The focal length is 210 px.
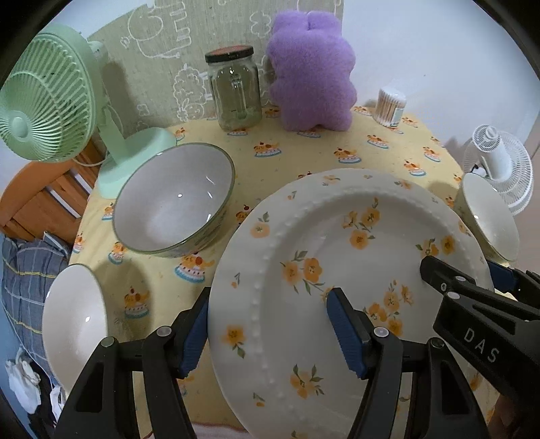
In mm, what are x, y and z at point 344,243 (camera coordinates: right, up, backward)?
(50, -5, -139)

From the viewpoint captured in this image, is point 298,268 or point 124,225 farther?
point 124,225

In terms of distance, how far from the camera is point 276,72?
0.813 feet

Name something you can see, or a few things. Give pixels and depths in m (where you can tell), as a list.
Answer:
- purple plush [311, 70]: 0.220 m
- yellow tablecloth [303, 152]: 0.275 m
- floral plate [337, 270]: 0.133 m
- flowered plate [337, 236]: 0.139 m
- glass jar [234, 91]

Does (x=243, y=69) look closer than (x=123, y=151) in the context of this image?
Yes

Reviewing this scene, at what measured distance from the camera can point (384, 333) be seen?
7.1 centimetres

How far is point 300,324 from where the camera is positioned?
113 millimetres

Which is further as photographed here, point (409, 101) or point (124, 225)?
point (409, 101)

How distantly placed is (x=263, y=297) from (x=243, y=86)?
27.8cm

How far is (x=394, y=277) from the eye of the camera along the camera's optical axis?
0.128 metres

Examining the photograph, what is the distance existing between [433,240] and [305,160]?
0.632 ft

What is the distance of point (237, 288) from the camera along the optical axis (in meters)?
0.104

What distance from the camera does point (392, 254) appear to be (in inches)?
5.30

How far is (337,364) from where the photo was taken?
0.342 ft

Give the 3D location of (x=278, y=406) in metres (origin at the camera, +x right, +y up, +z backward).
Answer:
(0.003, -0.081, -0.074)

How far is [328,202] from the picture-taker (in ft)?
0.429

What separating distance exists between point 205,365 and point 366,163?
1.019 feet

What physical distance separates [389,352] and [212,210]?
193mm
